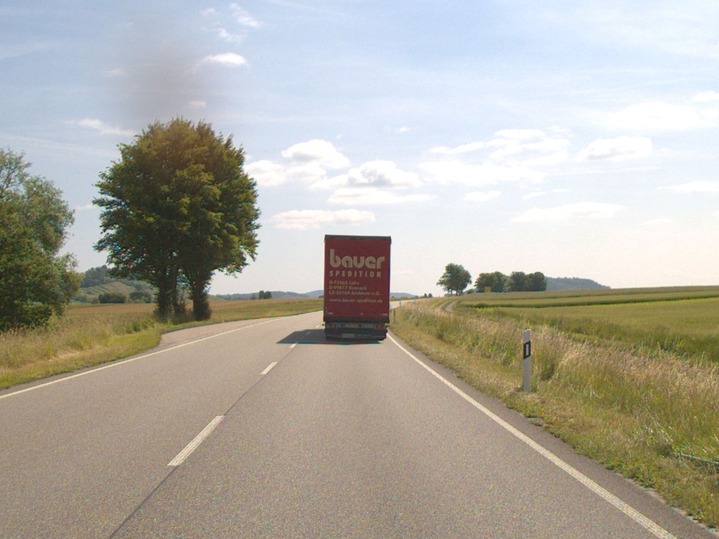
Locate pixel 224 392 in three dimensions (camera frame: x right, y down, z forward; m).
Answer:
(-2.28, 1.99, 16.79)

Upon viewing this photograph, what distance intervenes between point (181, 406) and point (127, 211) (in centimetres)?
4919

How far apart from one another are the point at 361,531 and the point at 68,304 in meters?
74.1

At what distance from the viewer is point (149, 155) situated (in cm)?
6413

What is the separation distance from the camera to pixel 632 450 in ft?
33.3

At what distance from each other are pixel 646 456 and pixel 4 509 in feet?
19.7

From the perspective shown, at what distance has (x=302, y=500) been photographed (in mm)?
7663

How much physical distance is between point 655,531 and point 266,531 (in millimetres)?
2660

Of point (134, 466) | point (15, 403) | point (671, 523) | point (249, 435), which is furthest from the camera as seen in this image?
point (15, 403)

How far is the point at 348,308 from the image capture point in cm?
3743

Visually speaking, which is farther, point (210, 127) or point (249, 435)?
point (210, 127)

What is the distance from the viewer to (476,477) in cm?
902

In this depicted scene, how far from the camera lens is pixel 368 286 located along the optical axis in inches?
1475

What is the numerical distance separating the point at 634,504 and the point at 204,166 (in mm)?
61451

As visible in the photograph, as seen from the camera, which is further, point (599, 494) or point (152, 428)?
point (152, 428)

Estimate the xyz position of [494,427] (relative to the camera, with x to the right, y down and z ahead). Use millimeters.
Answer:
(1719, 1921, 12625)

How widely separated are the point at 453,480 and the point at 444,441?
2461mm

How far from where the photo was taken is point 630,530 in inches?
271

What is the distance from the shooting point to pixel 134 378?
19756 millimetres

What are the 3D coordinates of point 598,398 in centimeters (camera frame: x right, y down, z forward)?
(428, 220, 1777)

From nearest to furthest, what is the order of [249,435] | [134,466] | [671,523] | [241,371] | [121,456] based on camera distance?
[671,523], [134,466], [121,456], [249,435], [241,371]

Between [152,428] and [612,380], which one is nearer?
[152,428]

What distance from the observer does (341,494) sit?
7.94m
